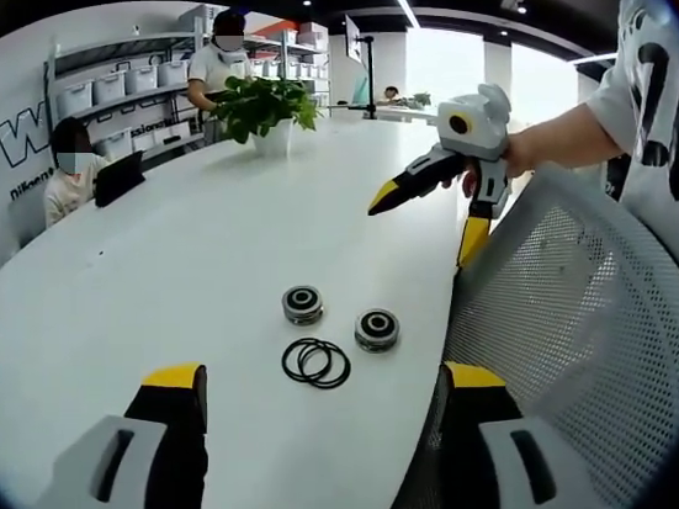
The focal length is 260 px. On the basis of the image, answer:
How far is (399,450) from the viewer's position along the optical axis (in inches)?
6.03

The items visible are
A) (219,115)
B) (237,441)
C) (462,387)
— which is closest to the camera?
(462,387)

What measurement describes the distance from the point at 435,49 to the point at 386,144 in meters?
4.622

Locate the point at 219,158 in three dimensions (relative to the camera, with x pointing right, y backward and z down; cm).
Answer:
(-46.1, -88.5, -37.1)

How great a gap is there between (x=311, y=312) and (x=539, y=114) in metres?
5.172

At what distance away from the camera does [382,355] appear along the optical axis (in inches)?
8.99

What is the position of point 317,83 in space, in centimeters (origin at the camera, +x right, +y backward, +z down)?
(-35.3, -361.1, -281.2)

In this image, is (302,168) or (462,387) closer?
(462,387)

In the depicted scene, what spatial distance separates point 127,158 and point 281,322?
2.782 feet

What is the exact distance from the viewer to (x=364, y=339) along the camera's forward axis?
22.9 cm

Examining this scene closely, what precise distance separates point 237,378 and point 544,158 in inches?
16.87

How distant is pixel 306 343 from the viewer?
9.42 inches

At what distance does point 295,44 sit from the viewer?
9.271 feet

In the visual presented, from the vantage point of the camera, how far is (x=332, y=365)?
0.723 feet

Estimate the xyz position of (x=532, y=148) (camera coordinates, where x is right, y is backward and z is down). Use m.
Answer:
(0.248, -0.244, -0.133)

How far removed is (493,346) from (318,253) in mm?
252

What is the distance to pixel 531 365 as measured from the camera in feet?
0.511

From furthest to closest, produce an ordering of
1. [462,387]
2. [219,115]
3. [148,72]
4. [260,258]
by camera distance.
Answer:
[148,72] → [219,115] → [260,258] → [462,387]

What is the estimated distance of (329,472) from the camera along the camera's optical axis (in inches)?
5.53

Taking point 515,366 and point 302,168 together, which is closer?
point 515,366

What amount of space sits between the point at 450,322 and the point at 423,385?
0.123m

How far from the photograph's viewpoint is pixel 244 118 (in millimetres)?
725

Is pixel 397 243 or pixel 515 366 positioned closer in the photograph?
pixel 515 366
